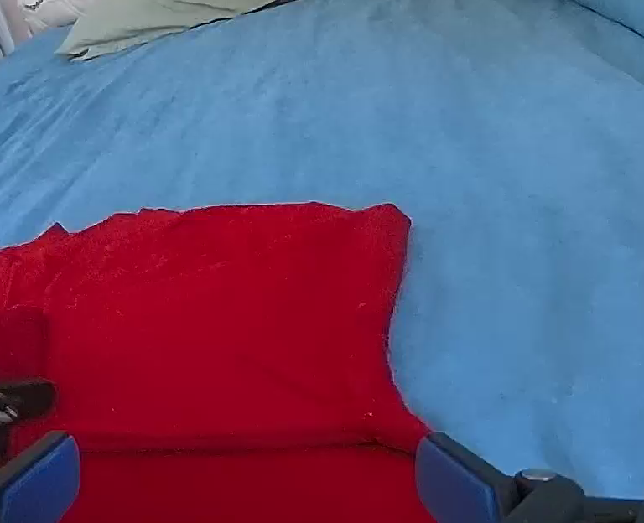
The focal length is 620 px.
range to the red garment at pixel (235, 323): 29.4 cm.
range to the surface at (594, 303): 26.1 cm.
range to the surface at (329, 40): 73.6 cm.
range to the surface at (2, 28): 160.6 cm.
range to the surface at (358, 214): 35.5 cm.
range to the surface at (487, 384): 24.0 cm.
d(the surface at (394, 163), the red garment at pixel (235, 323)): 18.2 cm.
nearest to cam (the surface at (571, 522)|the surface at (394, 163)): The surface at (571, 522).
